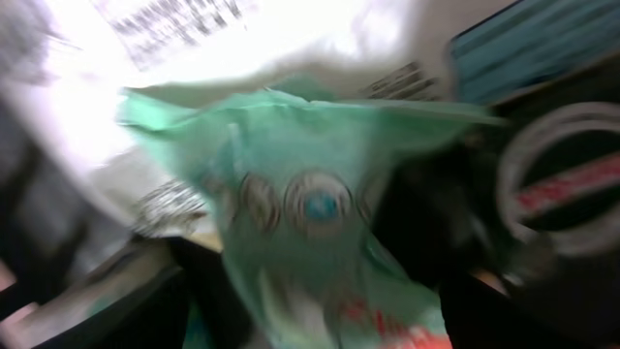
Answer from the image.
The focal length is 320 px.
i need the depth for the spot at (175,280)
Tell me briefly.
The distance from the camera to the spot at (175,280) is 0.087 metres.
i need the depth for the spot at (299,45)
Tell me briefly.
The distance from the camera to the spot at (299,45) is 0.081 metres.
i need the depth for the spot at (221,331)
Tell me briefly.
The distance from the camera to the spot at (221,331) is 0.143 metres.
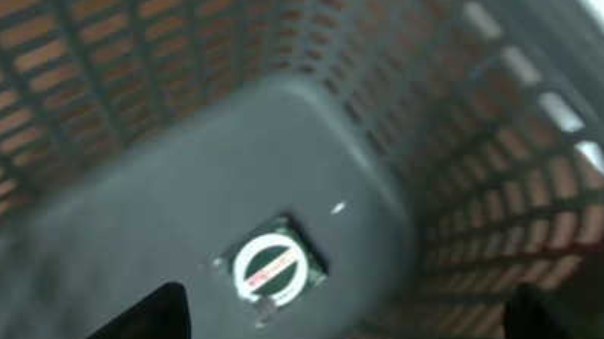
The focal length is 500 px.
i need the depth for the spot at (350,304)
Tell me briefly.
The distance from the camera to the spot at (350,304) is 0.421 metres.
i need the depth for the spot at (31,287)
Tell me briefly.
The distance from the camera to the spot at (31,287) is 0.394 metres.
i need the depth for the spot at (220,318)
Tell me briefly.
The distance from the camera to the spot at (220,318) is 0.406 metres.
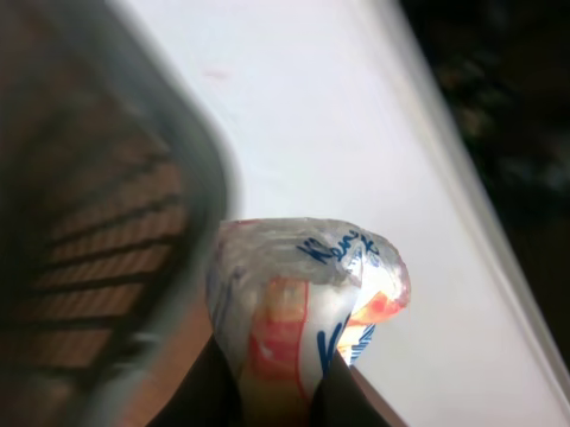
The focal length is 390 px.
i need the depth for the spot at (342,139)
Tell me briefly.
The distance from the camera to the spot at (342,139) is 0.496 metres.
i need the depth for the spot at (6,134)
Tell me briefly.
The distance from the camera to the spot at (6,134) is 0.328 metres.
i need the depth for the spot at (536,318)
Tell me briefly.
The distance from the camera to the spot at (536,318) is 0.631 metres.
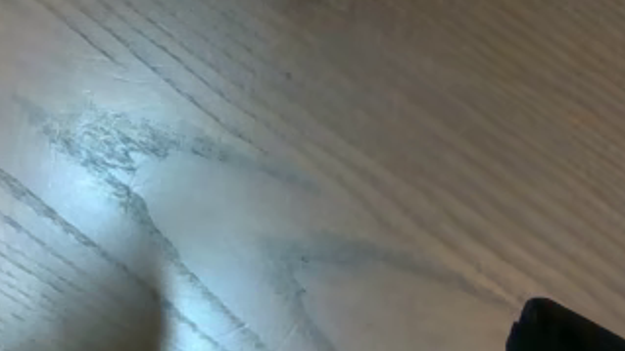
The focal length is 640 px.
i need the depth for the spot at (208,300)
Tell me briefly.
The distance from the camera to the spot at (208,300) is 0.290 metres.
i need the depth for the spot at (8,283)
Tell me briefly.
The distance from the camera to the spot at (8,283) is 0.283 metres.
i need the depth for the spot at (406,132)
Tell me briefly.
The distance from the camera to the spot at (406,132) is 0.270 metres.
